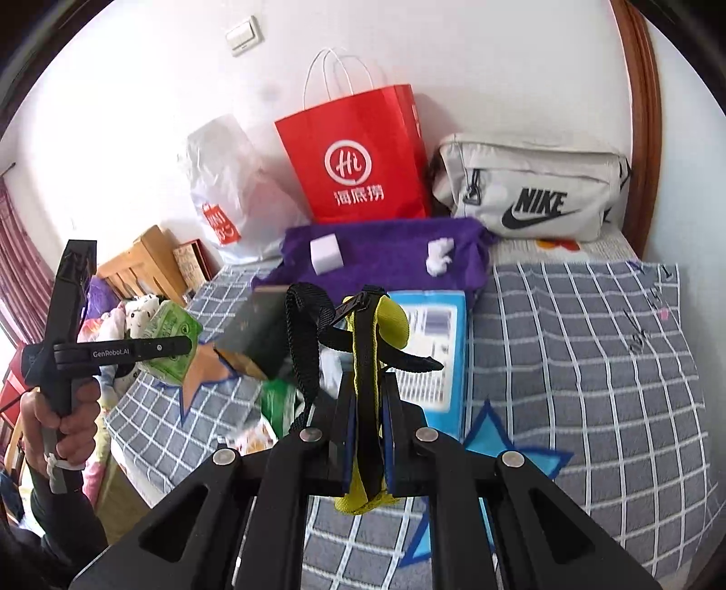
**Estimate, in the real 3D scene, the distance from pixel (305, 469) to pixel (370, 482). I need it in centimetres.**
3.7 cm

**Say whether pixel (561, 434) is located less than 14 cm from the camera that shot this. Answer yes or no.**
No

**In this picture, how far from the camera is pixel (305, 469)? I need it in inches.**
2.6 in

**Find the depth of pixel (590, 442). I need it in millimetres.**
180 mm

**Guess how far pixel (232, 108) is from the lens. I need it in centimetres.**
48.4 cm

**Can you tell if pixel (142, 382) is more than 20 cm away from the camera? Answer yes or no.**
Yes

